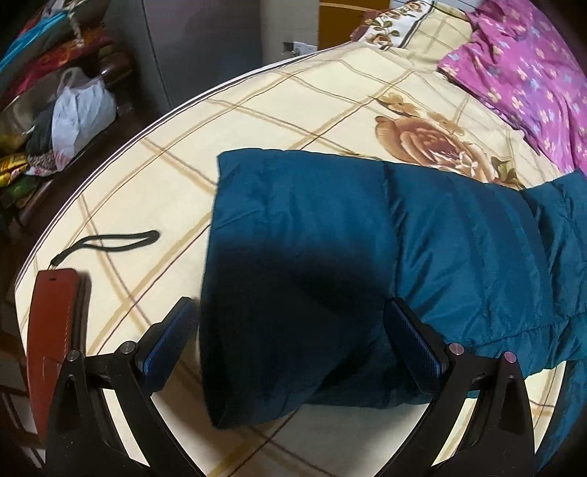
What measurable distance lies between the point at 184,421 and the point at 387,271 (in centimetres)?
13.8

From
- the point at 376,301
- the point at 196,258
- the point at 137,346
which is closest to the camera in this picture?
the point at 137,346

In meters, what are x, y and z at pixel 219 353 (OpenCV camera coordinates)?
(-0.034, 0.054, 0.095)

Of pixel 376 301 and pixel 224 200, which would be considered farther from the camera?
pixel 224 200

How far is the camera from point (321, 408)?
90 mm

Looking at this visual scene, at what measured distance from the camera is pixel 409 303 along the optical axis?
10.8cm

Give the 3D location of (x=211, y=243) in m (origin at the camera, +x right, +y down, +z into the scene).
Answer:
(-0.044, 0.002, 0.121)

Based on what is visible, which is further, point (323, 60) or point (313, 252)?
point (323, 60)

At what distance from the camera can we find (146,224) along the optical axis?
14.1 centimetres

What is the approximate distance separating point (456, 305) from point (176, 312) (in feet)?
0.486

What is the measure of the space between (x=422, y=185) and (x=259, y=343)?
0.144 meters

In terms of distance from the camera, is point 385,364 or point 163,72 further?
point 163,72

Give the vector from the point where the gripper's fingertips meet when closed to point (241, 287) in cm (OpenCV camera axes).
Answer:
(-2.4, -1.2, -2.2)

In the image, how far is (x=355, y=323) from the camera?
0.339 feet

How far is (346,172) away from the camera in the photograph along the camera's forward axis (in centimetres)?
14.3

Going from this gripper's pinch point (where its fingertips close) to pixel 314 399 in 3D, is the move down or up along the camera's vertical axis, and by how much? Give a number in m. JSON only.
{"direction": "down", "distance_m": 0.042}

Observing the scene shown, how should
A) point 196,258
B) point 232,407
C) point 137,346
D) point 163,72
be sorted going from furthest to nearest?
point 163,72, point 196,258, point 232,407, point 137,346

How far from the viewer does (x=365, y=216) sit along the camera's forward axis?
0.128m

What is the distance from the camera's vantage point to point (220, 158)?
0.159 m

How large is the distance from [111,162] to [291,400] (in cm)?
26.9

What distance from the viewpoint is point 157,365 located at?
6.3 cm

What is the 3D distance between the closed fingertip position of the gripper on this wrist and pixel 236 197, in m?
0.070

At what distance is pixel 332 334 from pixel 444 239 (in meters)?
0.090

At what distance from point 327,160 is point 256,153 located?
0.052m

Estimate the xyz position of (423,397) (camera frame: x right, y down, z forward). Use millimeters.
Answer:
(71, 83, 83)

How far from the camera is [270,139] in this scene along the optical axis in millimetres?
183

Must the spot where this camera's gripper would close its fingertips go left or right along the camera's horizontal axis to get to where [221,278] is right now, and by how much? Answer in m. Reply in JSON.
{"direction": "left", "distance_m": 0.035}
